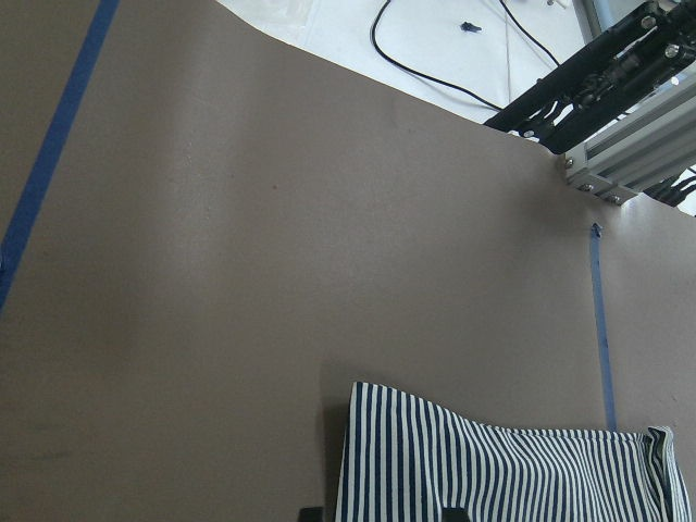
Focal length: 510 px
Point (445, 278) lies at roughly 351 mm from the camera.
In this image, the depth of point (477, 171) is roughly 399 mm.
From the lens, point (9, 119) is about 263 mm away.
